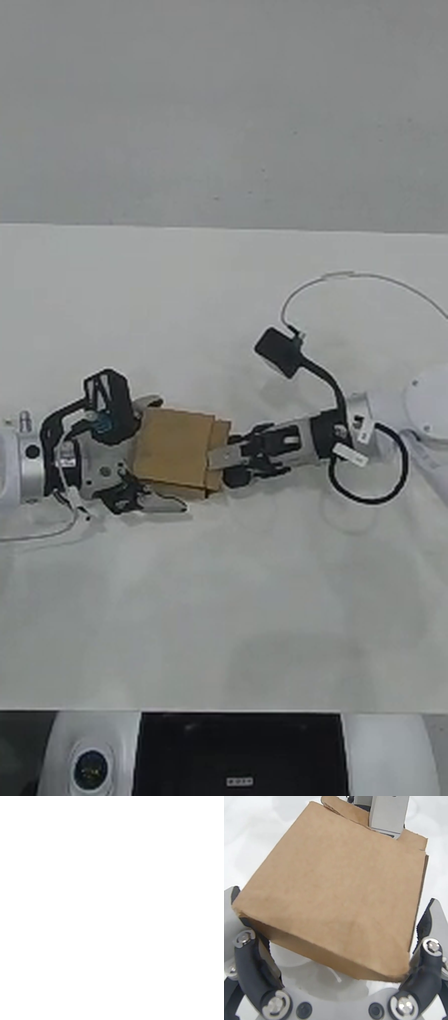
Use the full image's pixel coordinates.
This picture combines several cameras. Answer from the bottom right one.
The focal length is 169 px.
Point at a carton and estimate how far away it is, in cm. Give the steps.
Pixel: (338, 887)
Opposite edges: (270, 853), (414, 920)
Size in the image = √((414 − 270)² + (920 − 853)²) = 159 px
Physical size ≈ 8.4 cm
Depth = focal length × physical size ÷ size in the image = 169 × 8.4 ÷ 159 = 8.9 cm
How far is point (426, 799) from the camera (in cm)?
28.0
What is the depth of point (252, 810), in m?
0.20
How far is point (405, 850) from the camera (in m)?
0.11
